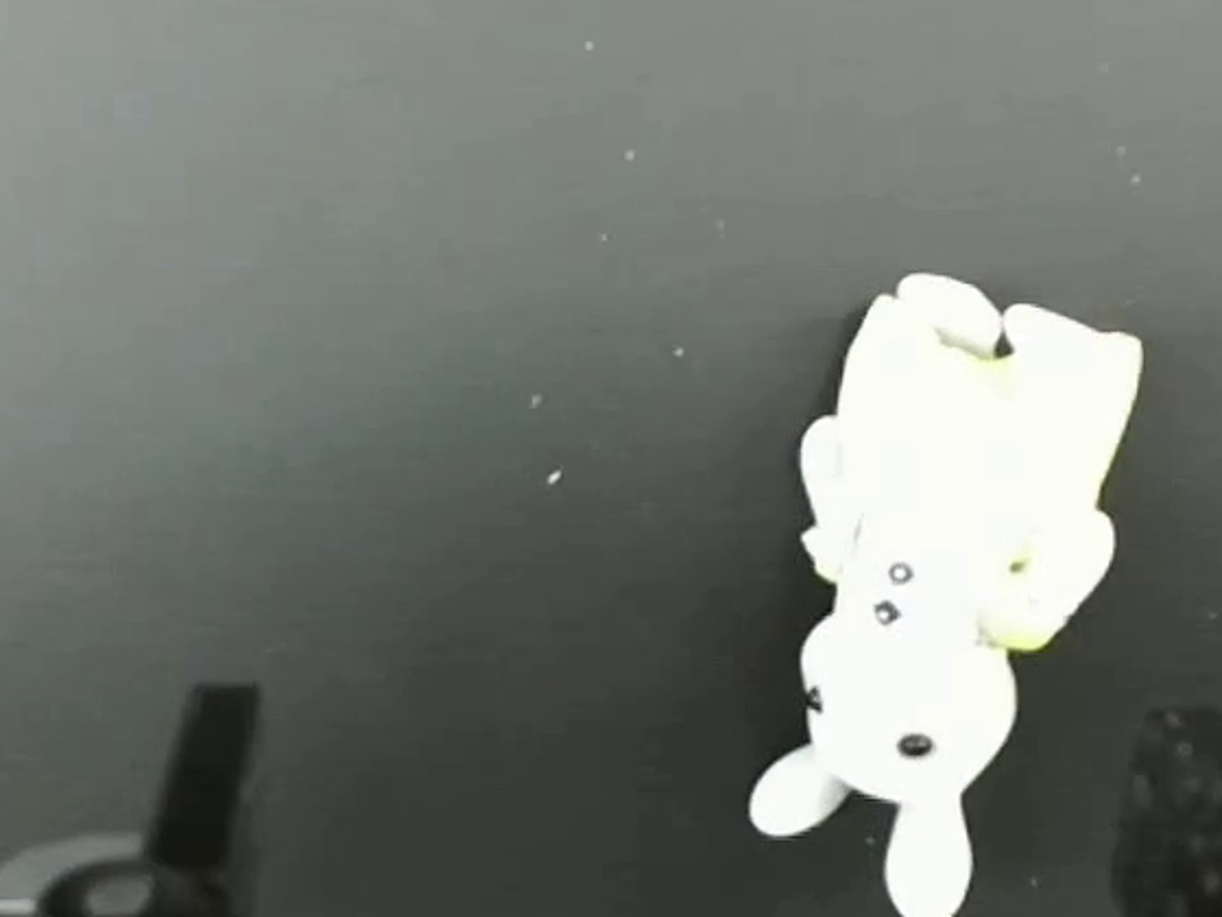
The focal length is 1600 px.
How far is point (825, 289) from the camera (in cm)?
25.1
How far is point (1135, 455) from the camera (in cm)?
25.5
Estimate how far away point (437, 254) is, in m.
0.254
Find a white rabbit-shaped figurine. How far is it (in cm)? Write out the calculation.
Location: (961, 453)
Edge pixels: (864, 790), (1019, 306)
Size in the image = √((1019 − 864)² + (790 − 306)²) = 508 px
Physical size ≈ 8.0 cm
Depth = focal length × physical size / size in the image = 1600 × 8.0 / 508 = 25.2 cm
